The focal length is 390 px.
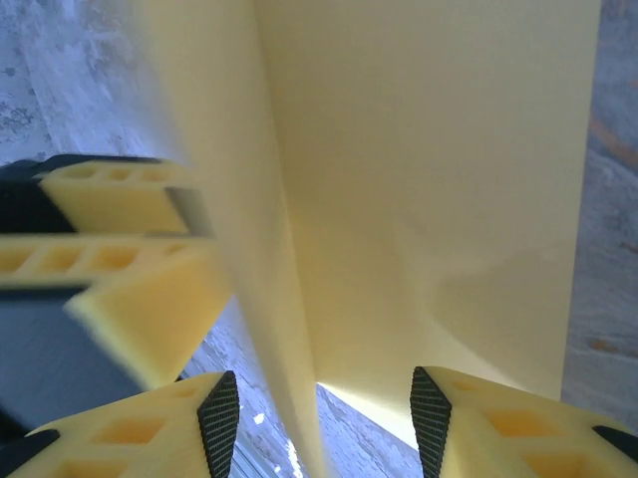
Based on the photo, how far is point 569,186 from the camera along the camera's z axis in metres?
0.072

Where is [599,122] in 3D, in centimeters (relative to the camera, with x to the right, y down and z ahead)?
(4.8, -2.0, 6.6)

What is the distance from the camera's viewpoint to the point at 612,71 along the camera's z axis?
0.062 meters

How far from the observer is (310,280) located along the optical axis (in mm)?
151

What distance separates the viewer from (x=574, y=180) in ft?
0.234

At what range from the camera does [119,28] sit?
0.214 meters

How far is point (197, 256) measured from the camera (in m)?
0.099

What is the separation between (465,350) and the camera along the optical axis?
4.11 inches

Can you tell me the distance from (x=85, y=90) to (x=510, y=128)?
13.42 inches

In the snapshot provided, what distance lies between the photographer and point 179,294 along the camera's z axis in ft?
0.320

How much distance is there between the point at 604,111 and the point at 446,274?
0.050 metres

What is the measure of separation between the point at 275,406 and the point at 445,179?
0.178 m

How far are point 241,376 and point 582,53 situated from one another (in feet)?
0.794

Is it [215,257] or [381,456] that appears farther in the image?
[381,456]

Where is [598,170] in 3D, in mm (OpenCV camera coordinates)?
(49, -12, 68)

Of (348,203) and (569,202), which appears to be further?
(348,203)

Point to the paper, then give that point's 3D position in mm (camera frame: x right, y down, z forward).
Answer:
[429,199], at (27, -10, 97)

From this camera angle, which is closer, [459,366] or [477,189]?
[477,189]
